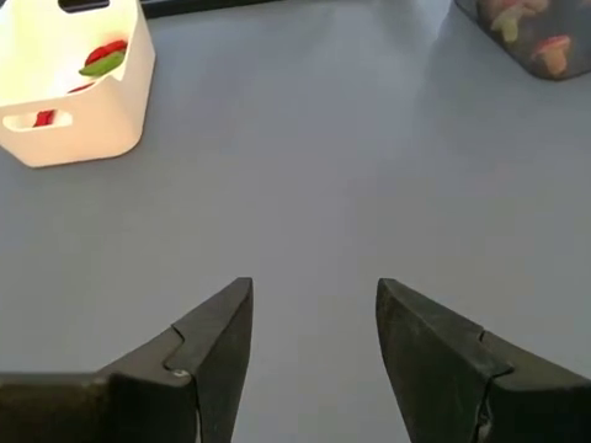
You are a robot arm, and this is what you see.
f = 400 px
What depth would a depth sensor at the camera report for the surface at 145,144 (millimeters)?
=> 386
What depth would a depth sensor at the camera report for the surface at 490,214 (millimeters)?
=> 308
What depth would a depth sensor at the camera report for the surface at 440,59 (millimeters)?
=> 411
